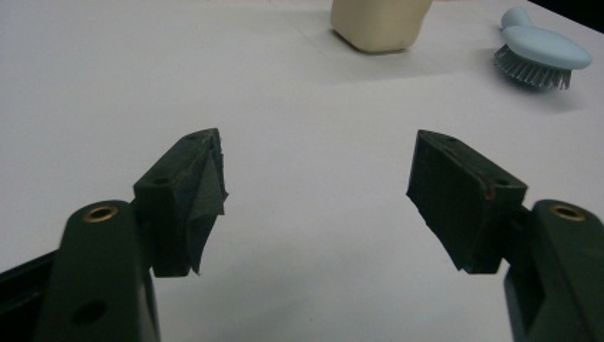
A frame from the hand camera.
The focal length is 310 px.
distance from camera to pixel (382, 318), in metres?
0.134 m.
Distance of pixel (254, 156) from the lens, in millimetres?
194 mm.
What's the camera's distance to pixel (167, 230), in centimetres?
7.6 cm.
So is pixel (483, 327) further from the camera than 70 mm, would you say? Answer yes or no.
Yes.
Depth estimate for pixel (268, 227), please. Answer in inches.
6.2 in.
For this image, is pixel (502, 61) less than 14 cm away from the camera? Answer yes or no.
No.
